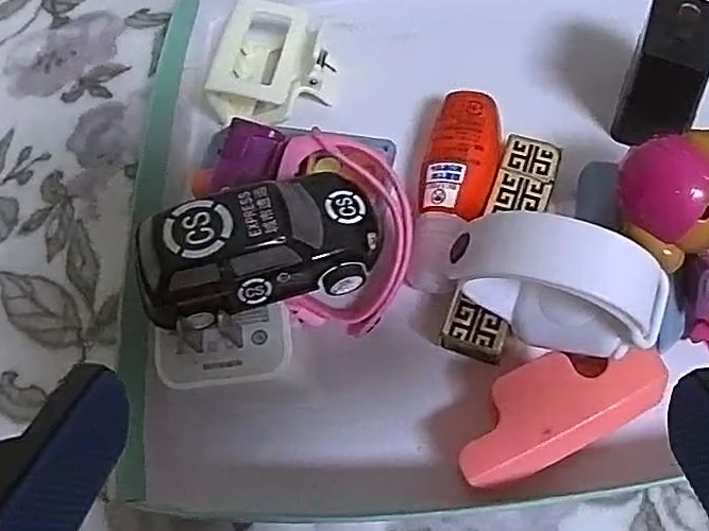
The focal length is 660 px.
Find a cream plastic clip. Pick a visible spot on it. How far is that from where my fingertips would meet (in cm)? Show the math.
Where the fingertips would meet: pixel (398, 357), depth ≈ 12.9 cm
Cream plastic clip: pixel (265, 57), depth ≈ 25.9 cm
Ahead = object depth - fingertip depth = 25.9 - 12.9 = 13.0 cm
Right of the fingertips ≈ -5.3 cm
Down from the fingertips ≈ -8.5 cm
Distance = sqrt(ahead^2 + right^2 + down^2) = sqrt(13.0^2 + (-5.3)^2 + (-8.5)^2) = 16.4 cm
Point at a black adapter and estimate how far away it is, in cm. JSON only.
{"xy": [665, 68], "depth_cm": 20.9}
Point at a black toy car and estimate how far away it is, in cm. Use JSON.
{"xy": [254, 254], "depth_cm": 17.2}
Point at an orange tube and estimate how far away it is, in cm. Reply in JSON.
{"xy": [463, 148], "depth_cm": 23.1}
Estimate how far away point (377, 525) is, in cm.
18.9
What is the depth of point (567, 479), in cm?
18.6
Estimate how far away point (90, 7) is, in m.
0.333
